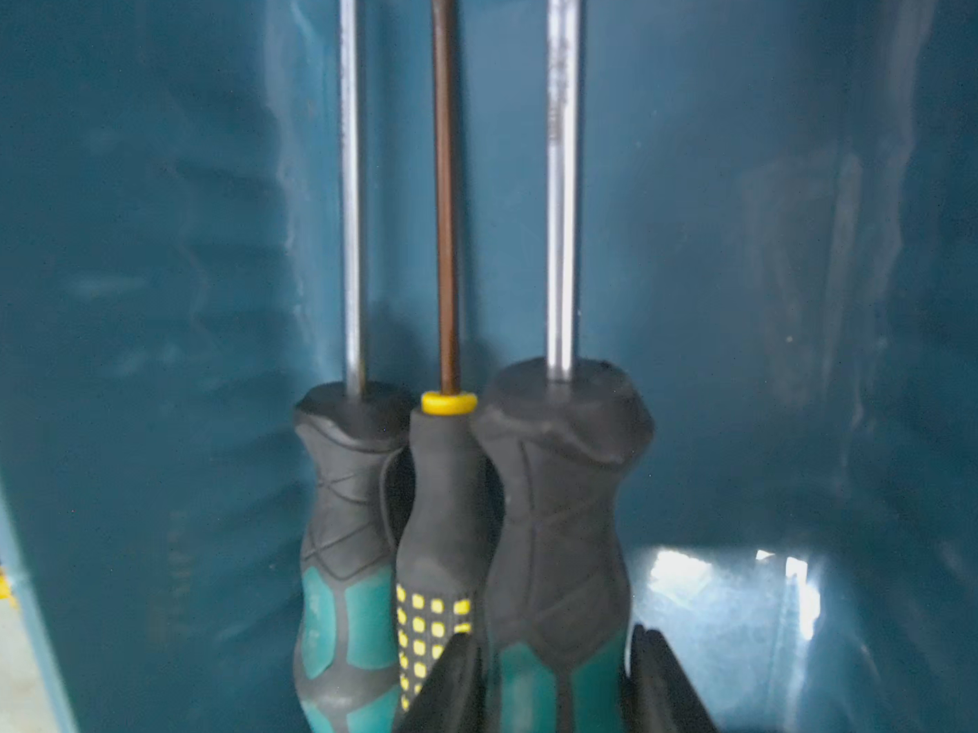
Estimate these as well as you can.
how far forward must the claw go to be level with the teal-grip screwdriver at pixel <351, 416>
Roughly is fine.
Still 0.03 m.
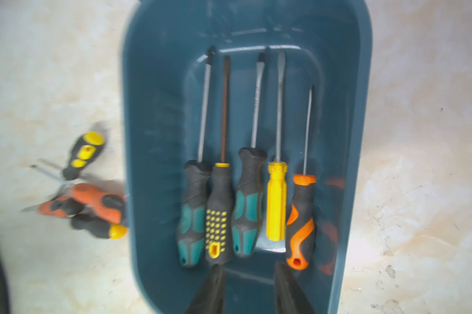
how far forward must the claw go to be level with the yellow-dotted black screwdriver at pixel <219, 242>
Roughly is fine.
Still 0.06 m.
